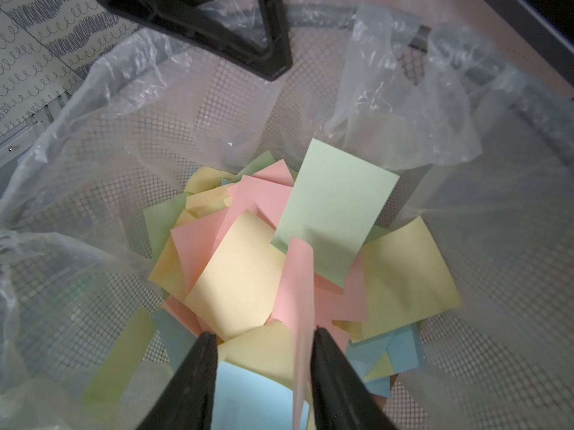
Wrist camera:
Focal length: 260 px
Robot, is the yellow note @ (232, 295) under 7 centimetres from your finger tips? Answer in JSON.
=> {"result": false}
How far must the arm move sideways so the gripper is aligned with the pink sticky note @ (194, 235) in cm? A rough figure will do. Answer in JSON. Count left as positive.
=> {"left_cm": 6}
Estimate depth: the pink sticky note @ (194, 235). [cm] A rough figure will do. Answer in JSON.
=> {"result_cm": 21}
